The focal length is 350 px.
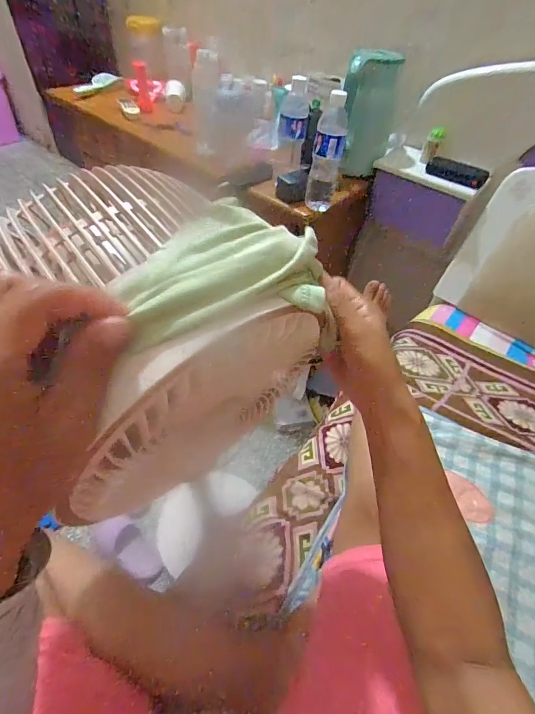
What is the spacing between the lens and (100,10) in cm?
135.3

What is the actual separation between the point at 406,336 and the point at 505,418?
0.916 feet

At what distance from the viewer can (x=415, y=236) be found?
909mm

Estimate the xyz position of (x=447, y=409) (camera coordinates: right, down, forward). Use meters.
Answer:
(0.374, 0.109, 0.730)

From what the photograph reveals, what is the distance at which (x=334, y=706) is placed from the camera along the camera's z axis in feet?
1.21

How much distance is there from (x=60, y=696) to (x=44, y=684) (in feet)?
0.07

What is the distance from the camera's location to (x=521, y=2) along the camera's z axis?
735 mm

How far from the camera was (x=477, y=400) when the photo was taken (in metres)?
0.74

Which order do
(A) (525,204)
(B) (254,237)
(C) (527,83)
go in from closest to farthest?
(B) (254,237) < (C) (527,83) < (A) (525,204)

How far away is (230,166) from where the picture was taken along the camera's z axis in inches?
36.18

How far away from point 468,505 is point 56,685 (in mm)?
594

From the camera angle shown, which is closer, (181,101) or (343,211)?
(343,211)

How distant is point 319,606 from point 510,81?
996 millimetres

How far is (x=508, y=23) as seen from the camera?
76.3 cm

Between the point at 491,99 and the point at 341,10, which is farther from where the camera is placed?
the point at 341,10

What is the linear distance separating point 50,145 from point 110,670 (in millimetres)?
2331

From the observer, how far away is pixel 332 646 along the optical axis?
40.8 cm

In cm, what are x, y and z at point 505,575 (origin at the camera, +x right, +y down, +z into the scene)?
(33.2, 30.4, 48.9)

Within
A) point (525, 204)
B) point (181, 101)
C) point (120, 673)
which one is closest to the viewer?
point (120, 673)

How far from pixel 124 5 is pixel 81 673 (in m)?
1.72

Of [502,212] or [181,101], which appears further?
[181,101]

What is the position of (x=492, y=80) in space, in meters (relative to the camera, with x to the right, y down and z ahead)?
(0.465, -0.573, 0.728)

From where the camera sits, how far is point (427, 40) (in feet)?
2.71
